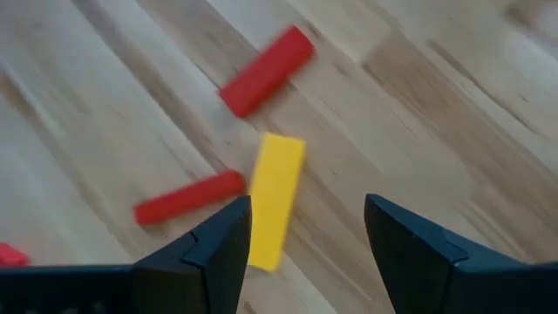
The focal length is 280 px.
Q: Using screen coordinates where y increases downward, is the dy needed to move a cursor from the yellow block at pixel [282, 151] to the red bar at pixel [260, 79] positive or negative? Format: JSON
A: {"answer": "negative"}
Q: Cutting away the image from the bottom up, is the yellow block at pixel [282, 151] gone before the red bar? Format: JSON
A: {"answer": "yes"}
